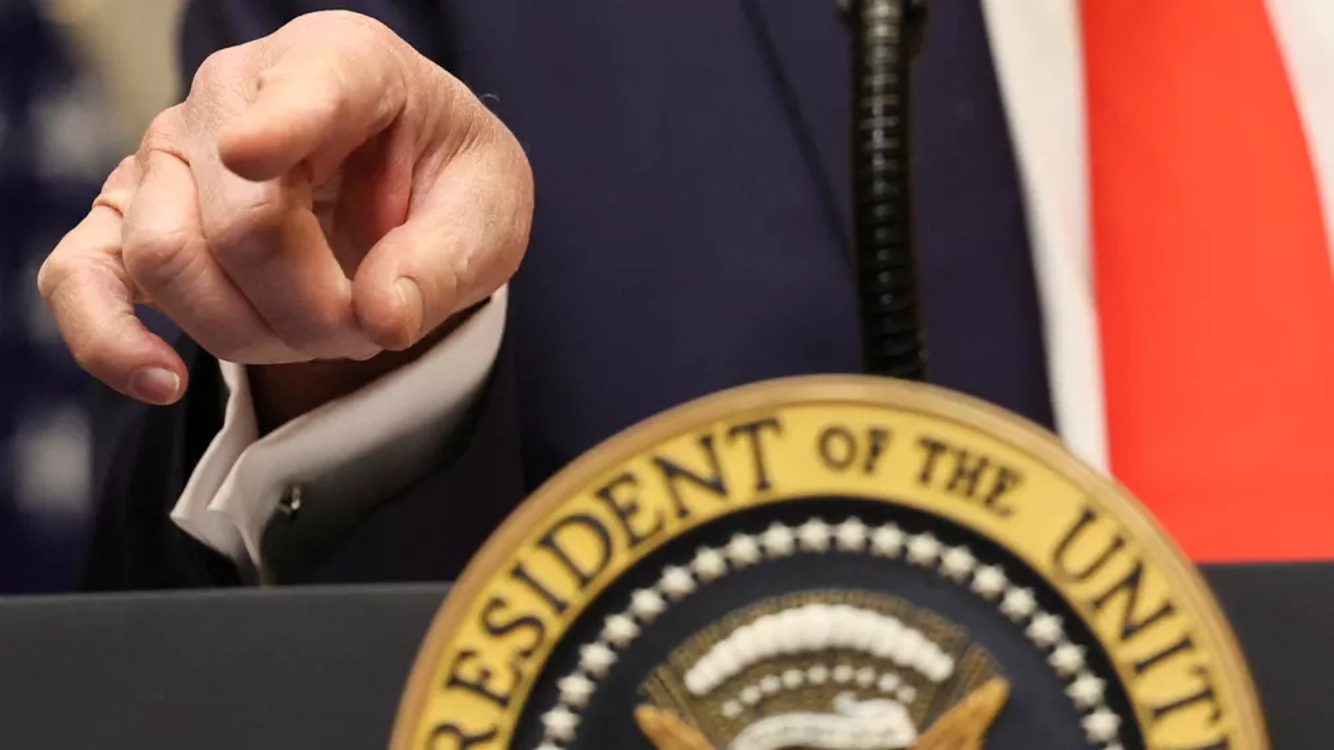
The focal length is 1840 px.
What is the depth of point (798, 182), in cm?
63.8
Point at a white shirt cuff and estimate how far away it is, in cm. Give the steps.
Pixel: (336, 439)
Opposite edges: (176, 522), (499, 348)
Apparent size = √((499 − 176)² + (522 − 348)²) = 367 px
Real size ≈ 9.5 cm
Distance = focal length × real size / apparent size = 1840 × 9.5 / 367 = 47.6 cm
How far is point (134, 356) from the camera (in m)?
0.370
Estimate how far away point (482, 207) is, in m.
0.397
